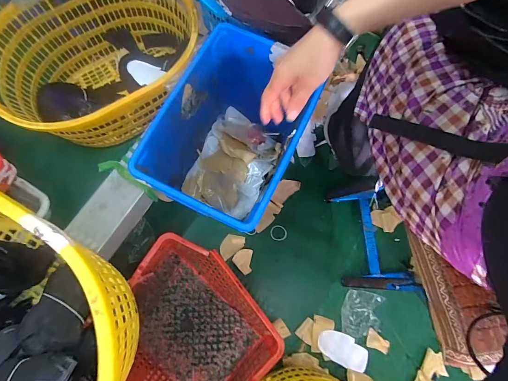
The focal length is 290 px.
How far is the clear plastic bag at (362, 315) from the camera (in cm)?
89.7
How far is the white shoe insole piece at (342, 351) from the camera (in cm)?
86.1
